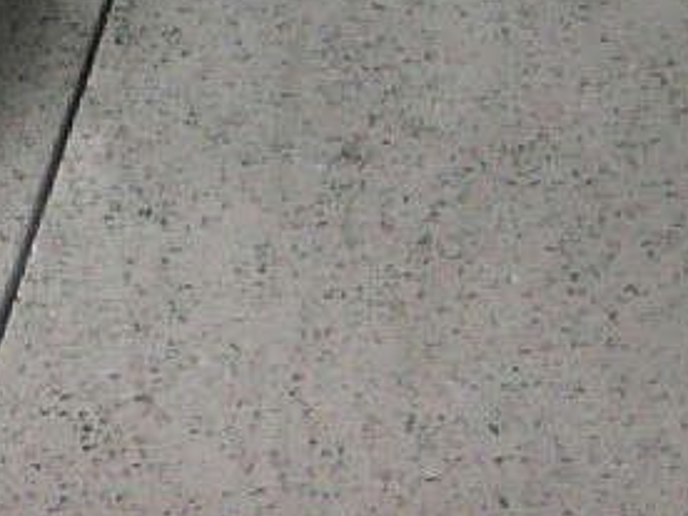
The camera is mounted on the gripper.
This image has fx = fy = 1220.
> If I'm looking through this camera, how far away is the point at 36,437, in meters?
0.306
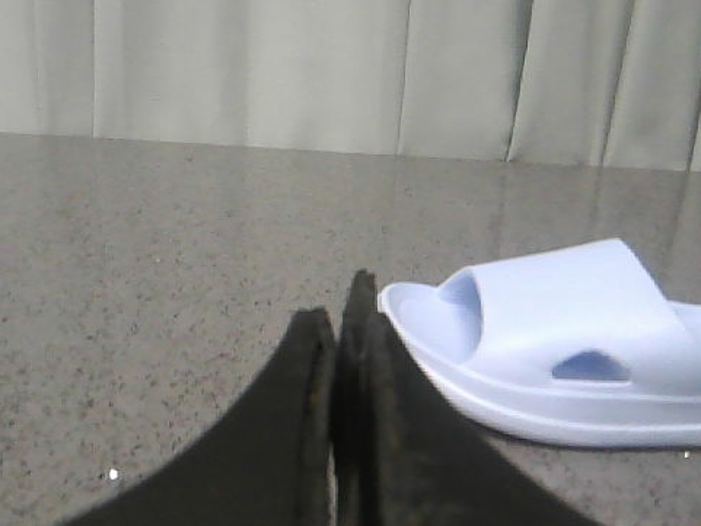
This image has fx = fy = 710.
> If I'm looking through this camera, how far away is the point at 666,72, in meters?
0.721
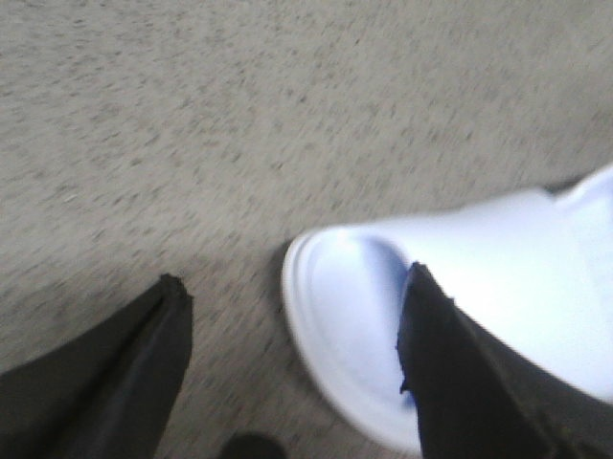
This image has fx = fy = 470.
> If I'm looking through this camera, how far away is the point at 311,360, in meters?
0.173
